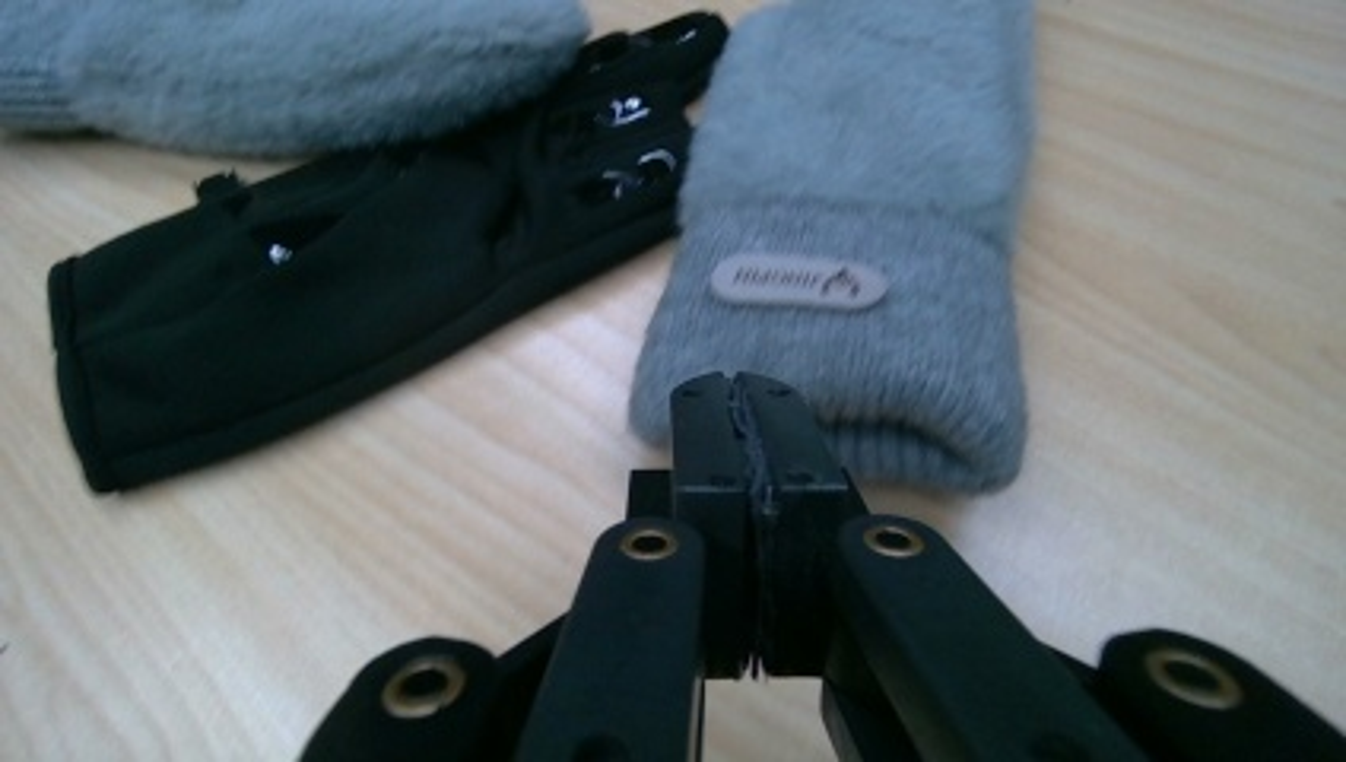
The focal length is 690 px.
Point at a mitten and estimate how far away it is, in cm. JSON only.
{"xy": [839, 293], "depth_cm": 14.8}
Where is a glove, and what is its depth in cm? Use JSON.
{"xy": [274, 303], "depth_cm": 18.3}
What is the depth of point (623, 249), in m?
0.191
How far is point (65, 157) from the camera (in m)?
0.241
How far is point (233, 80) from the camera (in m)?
0.212
